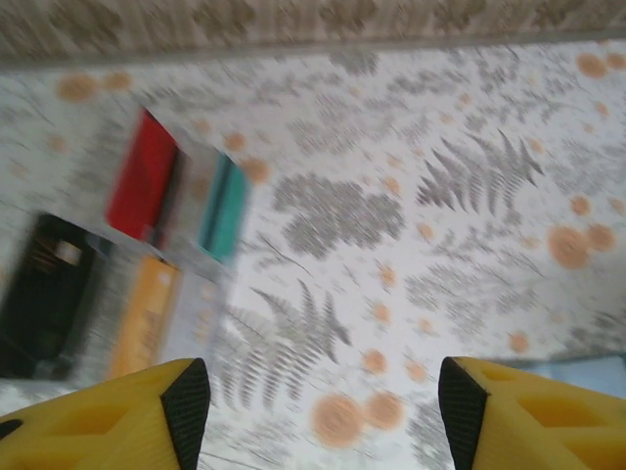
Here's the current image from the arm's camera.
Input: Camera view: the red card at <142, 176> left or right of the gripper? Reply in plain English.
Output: Left for the red card at <142, 176>.
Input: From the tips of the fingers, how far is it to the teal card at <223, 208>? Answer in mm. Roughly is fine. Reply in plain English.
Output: It measures 246mm.
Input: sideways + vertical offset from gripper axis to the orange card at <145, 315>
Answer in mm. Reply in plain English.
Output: Move 115mm to the left and 84mm down.
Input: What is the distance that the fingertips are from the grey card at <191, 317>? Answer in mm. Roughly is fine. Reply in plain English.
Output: About 214mm straight-line.
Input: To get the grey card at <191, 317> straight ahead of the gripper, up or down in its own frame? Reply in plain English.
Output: The gripper should go down.
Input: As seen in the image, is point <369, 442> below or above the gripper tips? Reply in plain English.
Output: In the image, point <369, 442> is below the gripper tips.
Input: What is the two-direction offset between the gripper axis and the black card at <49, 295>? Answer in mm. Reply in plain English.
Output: Move 157mm to the left and 54mm down.
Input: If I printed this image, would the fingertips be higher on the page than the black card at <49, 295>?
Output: No.
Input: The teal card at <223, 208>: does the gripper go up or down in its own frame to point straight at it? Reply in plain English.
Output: It's down in the gripper's frame.
